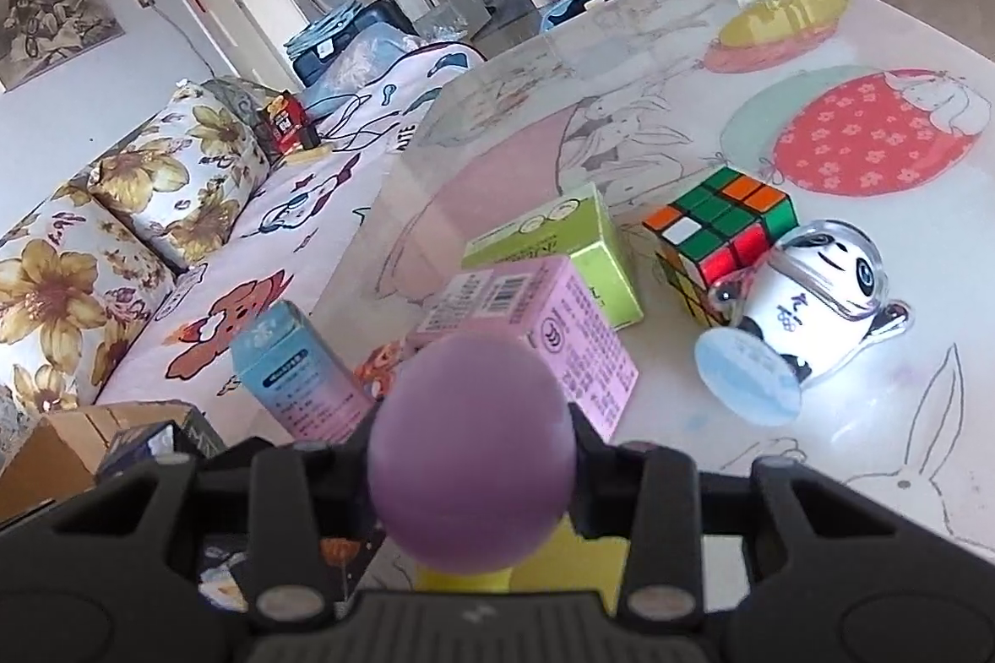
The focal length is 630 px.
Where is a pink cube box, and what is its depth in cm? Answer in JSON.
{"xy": [540, 302], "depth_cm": 20.8}
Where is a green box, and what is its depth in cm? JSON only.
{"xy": [573, 225], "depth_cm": 27.9}
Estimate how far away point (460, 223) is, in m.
0.483
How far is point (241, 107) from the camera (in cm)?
159.8
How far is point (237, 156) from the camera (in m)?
1.412
